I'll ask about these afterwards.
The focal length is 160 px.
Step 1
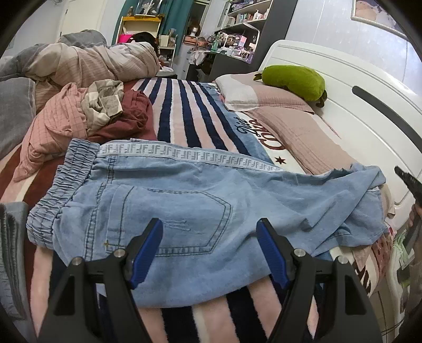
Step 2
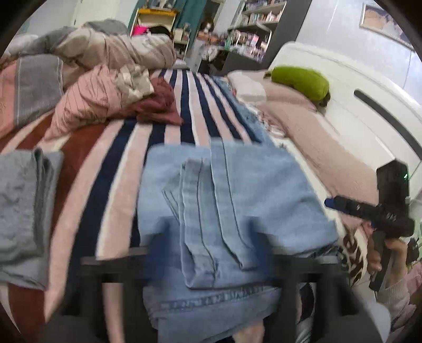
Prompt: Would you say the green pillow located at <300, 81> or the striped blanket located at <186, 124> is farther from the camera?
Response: The green pillow.

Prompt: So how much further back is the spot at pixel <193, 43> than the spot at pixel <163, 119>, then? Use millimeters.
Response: Approx. 1699 mm.

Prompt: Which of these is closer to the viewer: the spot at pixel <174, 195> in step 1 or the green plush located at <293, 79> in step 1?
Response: The spot at pixel <174, 195> in step 1.

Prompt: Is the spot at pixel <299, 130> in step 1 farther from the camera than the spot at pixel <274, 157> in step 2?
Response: Yes.

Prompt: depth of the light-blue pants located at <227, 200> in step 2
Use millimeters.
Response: Approx. 167 mm.

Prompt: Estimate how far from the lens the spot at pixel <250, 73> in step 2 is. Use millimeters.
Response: Approx. 1019 mm.

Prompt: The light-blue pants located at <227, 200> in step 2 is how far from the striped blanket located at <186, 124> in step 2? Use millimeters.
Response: Approx. 293 mm.

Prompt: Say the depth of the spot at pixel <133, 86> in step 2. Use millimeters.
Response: Approx. 328 mm.

